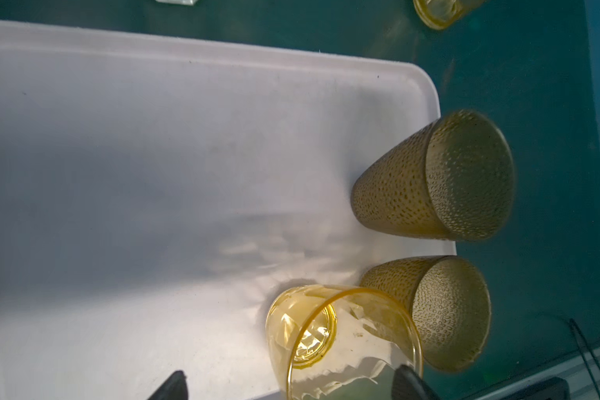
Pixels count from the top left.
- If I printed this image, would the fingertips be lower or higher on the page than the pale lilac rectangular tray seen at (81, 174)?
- Lower
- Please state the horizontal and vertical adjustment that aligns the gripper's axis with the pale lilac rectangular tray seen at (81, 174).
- 14.1cm left, 3.4cm up
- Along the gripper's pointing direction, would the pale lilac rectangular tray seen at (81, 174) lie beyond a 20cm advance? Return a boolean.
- False
